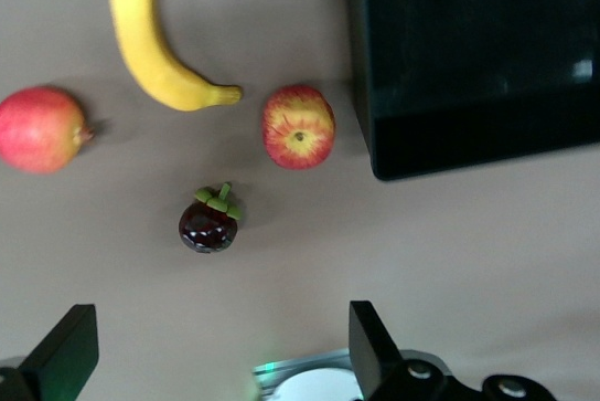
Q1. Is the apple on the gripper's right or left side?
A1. right

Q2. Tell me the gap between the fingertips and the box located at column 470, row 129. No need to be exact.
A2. about 32 cm

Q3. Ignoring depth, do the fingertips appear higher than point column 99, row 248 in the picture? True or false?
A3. false

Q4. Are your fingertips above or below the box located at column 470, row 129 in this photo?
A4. below

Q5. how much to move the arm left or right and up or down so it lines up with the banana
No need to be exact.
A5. left by 8 cm and up by 15 cm

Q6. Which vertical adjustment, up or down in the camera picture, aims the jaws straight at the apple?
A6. up

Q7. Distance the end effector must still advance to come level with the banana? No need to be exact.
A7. about 20 cm

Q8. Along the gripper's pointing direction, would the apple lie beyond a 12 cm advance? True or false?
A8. true

